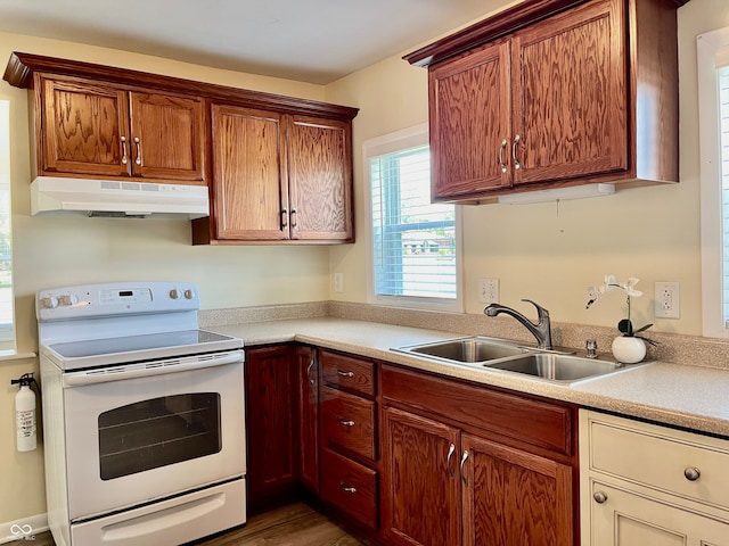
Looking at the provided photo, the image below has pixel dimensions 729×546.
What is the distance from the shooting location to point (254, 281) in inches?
132

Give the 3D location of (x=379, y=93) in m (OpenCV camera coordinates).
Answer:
(0.09, -1.01, 3.18)

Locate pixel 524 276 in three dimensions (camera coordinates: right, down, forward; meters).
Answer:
(0.70, 0.02, 2.46)

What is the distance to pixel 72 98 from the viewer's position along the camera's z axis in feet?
8.14

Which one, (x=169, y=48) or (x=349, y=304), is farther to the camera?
(x=349, y=304)

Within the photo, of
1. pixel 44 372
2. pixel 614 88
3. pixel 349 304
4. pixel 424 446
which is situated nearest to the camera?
pixel 614 88

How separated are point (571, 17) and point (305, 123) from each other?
5.48 feet

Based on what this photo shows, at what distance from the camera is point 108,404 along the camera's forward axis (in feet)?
7.41

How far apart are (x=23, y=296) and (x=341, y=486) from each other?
5.66 ft

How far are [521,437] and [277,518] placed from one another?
1.54m

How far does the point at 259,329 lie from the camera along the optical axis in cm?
303

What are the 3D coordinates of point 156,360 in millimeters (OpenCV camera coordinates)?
(-868, 364, 2348)

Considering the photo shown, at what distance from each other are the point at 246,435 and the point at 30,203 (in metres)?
1.50

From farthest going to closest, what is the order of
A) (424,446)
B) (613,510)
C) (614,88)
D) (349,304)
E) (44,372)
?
(349,304) > (44,372) > (424,446) > (614,88) > (613,510)

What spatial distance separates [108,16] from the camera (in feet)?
8.13

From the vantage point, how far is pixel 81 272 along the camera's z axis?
2789 mm

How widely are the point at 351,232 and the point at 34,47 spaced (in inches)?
72.9

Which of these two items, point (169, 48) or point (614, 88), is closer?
point (614, 88)

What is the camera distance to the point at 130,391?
230 centimetres

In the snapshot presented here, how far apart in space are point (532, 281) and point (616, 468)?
1.06m

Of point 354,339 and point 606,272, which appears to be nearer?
point 606,272

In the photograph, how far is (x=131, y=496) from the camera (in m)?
2.30

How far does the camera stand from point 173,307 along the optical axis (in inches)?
115
